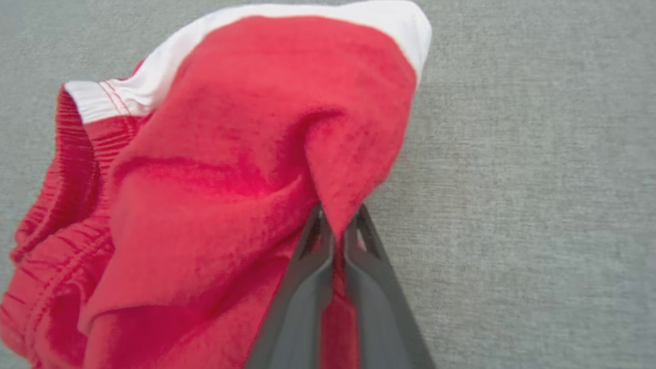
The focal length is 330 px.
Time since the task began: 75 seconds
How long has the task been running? 75 seconds
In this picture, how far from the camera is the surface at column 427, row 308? 12.9 cm
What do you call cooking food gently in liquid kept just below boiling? Simmering
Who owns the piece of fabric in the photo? I can't tell who owns it from the photo.
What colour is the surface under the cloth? The surface is grey.
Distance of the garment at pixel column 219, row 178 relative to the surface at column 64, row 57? 21.9 cm
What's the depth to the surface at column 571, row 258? 12.7 cm
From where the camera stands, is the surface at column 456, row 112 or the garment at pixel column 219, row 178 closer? the garment at pixel column 219, row 178
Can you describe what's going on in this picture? A crumpled red cloth item with a white band lies on a plain grey surface. Dark gripper fingers reach in from the bottom and appear to be pinching a fold of the fabric.
